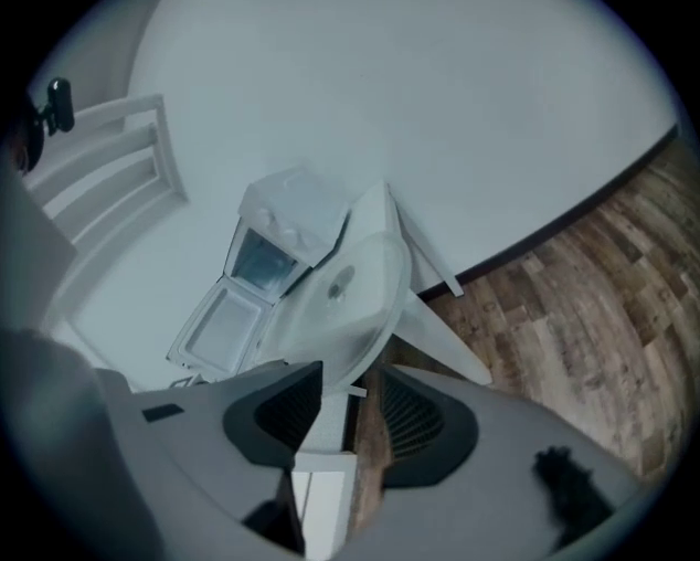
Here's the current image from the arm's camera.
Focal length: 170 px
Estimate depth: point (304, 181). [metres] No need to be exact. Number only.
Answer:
0.45
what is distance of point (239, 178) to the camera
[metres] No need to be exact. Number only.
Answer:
0.61
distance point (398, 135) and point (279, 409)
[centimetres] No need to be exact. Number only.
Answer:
70
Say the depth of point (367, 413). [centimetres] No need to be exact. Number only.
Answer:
87
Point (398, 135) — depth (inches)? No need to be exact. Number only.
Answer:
17
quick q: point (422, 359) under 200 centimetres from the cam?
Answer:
Yes
